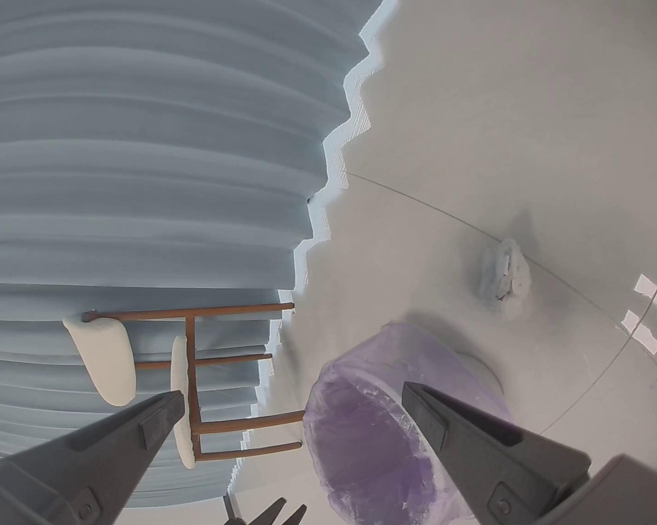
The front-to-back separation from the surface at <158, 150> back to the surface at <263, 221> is 23.7 cm.
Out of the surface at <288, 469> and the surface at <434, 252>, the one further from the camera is the surface at <288, 469>.
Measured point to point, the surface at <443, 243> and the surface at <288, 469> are 113.5 cm apart.
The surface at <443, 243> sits 42.0 cm from the camera.
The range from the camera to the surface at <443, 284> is 41.7 cm.
